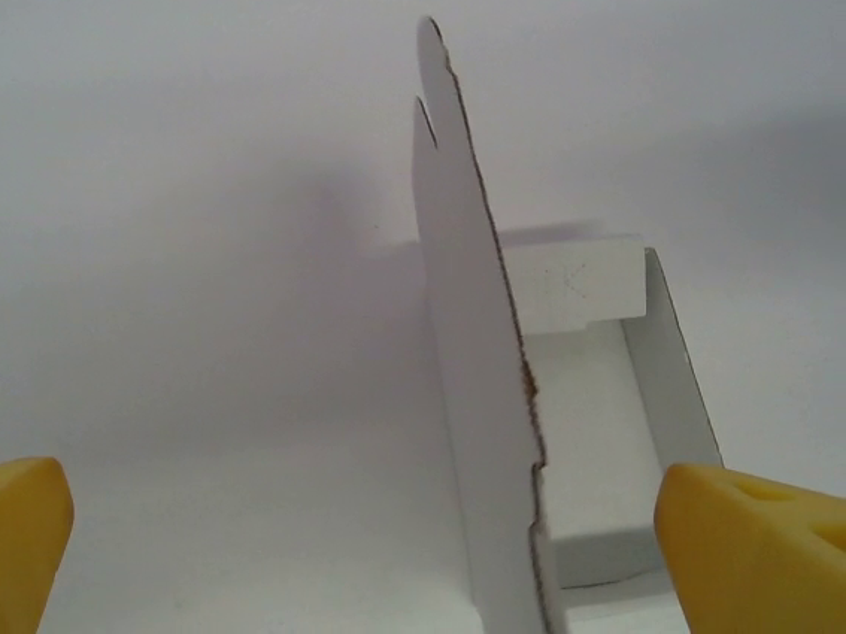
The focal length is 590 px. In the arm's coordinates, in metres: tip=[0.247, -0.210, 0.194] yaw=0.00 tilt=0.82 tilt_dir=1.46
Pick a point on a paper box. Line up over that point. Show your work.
Paper box: pixel (566, 439)
Where the gripper would land: (331, 493)
Gap right in the image ≈ 0.111 m
Gap up in the image ≈ 0.024 m
Image right, in the arm's axes = (cos(yaw), sin(yaw)) = (cos(0.00), sin(0.00)) = (1.000, 0.000)
Image up, in the arm's axes = (-sin(yaw), cos(yaw)) = (0.000, 1.000)
Move = gap right × image right + gap up × image up = 0.111 × (1.000, 0.000) + 0.024 × (0.000, 1.000) = (0.111, 0.024) m
New position = tip + move = (0.247, -0.210) + (0.111, 0.024) = (0.358, -0.186) m
Length of the move = √(0.111² + 0.024²) = 0.114 m
Lined up to begin with (within 0.02 m)? 0.114 ≥ 0.02, so no
